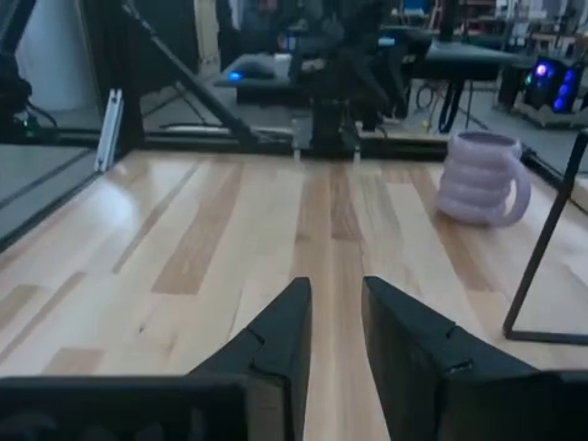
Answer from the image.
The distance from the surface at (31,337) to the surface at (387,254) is 35.2 centimetres.
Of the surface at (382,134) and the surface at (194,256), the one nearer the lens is the surface at (194,256).
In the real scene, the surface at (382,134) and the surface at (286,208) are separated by 34.6 centimetres, point to point.
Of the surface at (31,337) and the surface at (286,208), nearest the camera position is the surface at (31,337).
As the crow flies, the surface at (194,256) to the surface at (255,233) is 8.2 centimetres.
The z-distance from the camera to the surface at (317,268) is 42.4 centimetres.
